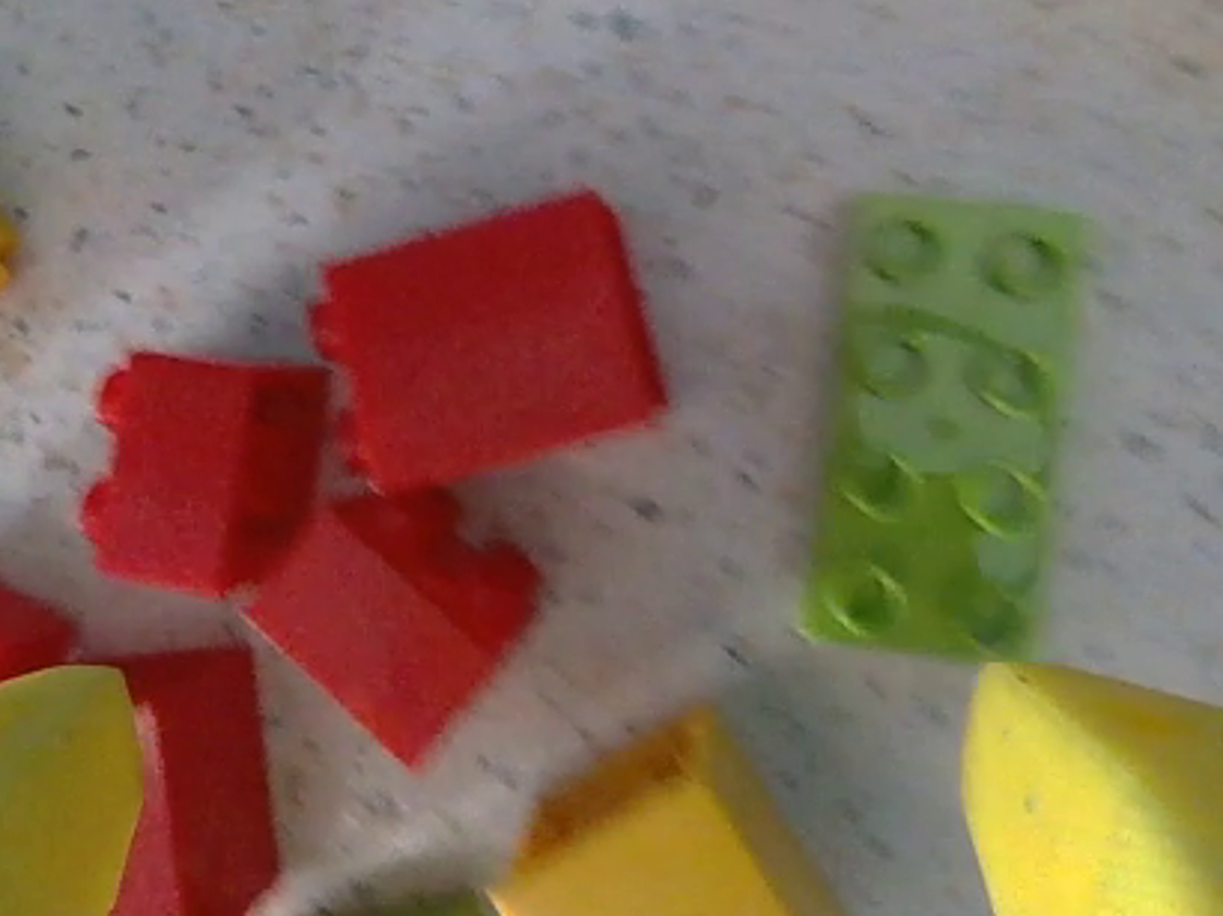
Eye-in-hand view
How long is the green plate please? Reply in plain English. Judging from the image, the green plate is about 6.2 centimeters long.
What's the spatial distance between the yellow brick at (675, 893) and the green plate at (944, 416)? Reply in plain English. The Euclidean distance from the yellow brick to the green plate measures 7.1 centimeters.
need width of the green plate
Reply in plain English. To fit around the green plate, the fingers should spread 3.0 centimeters.
Please report the distance between the lens and the green plate. Reply in plain English. The green plate sits 16.0 centimeters from the camera.
